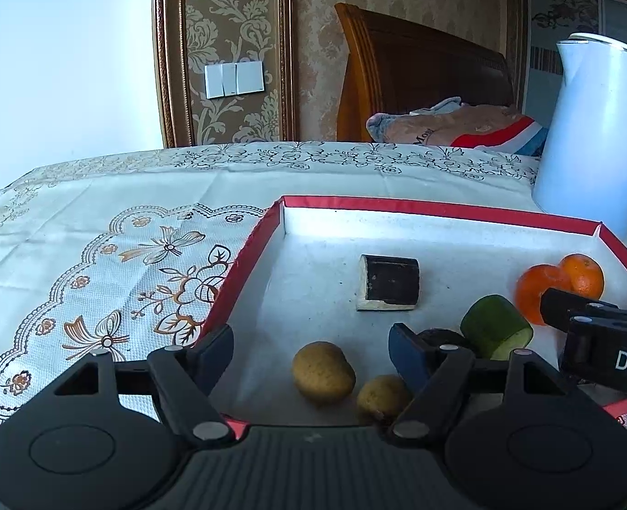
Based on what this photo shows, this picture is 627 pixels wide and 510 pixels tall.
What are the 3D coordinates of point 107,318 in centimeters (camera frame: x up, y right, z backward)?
(-4.4, -13.9, -19.8)

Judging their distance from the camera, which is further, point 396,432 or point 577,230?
point 577,230

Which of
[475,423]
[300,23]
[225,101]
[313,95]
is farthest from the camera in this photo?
[313,95]

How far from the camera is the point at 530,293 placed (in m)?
0.187

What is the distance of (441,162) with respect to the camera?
0.480 meters

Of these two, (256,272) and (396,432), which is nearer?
(396,432)

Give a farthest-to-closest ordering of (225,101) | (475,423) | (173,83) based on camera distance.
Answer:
(225,101) > (173,83) > (475,423)

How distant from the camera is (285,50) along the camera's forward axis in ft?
2.834

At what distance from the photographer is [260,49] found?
32.05 inches

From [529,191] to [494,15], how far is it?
7.719ft

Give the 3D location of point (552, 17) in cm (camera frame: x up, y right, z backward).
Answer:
(230.9, 235.7, -210.1)

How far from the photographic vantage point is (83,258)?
26.0cm

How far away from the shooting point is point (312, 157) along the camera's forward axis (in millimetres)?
474

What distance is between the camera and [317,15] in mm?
928

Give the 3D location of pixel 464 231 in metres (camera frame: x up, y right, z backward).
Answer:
(0.020, 0.128, -0.269)

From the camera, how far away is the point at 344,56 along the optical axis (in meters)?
1.079

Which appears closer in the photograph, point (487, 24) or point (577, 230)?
point (577, 230)

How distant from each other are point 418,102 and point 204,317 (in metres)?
1.309

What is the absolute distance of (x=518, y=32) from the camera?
6.854 ft

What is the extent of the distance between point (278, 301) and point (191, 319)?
5.8 cm

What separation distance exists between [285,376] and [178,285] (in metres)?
0.113

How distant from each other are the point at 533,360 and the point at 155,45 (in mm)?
861

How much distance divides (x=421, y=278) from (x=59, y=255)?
323 millimetres
